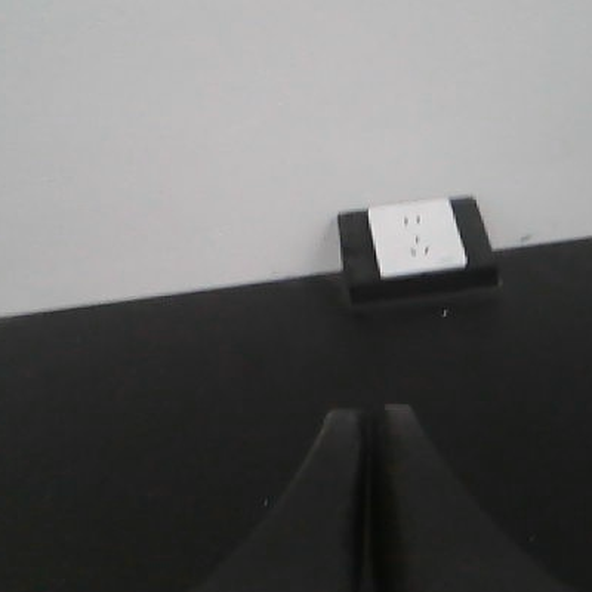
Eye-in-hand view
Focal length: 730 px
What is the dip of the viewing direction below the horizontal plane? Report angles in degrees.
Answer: 26
